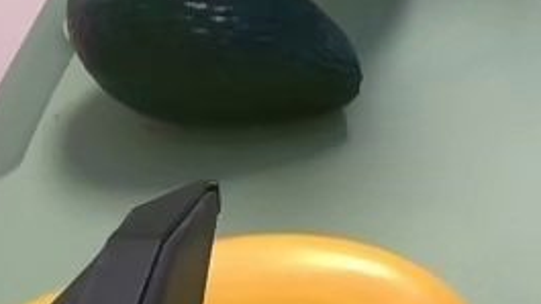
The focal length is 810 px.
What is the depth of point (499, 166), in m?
0.255
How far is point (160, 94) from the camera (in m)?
0.254
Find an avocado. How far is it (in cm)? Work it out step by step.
Position in the image: (182, 27)
Edges: (67, 2), (360, 75)
Size in pixels = √((360 − 67)² + (75 − 2)²) = 302 px
Actual size ≈ 9.4 cm
Distance from the camera = focal length × actual size ÷ size in pixels = 810 × 9.4 ÷ 302 = 25.2 cm
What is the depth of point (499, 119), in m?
0.270
